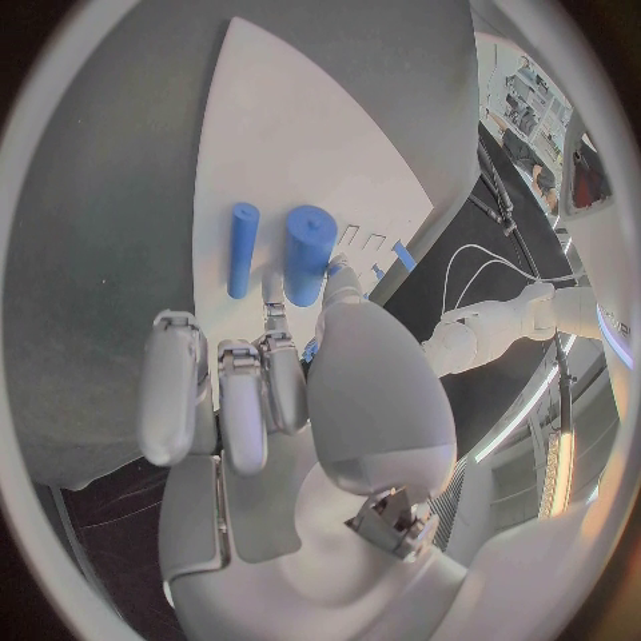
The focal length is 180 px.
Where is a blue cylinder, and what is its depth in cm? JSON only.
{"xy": [246, 217], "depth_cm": 8.0}
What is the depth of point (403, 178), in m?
0.16
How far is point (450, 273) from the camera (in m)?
0.60
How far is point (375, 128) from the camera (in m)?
0.10
